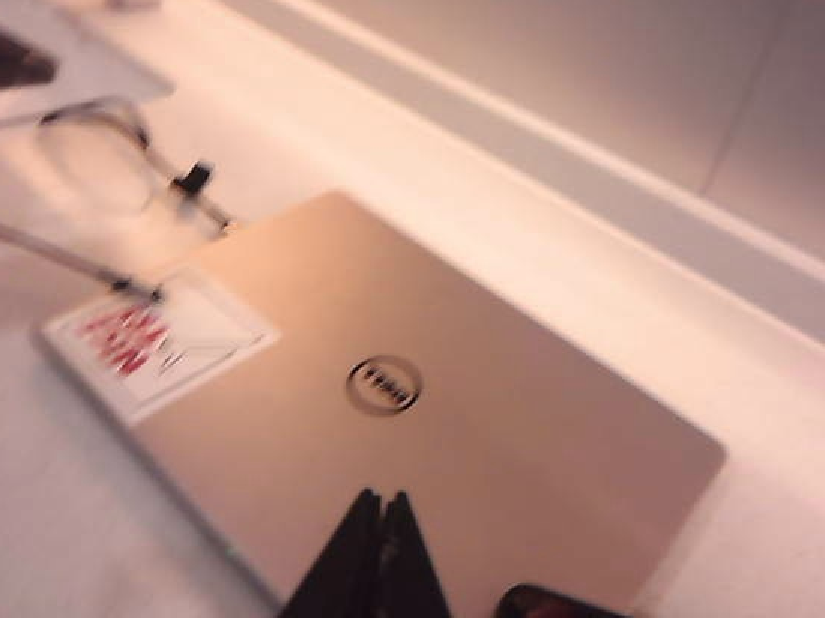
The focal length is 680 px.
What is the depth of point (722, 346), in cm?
48.1
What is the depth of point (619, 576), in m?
0.32
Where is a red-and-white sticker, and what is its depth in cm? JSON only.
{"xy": [158, 334], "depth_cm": 38.3}
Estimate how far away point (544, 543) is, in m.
0.32
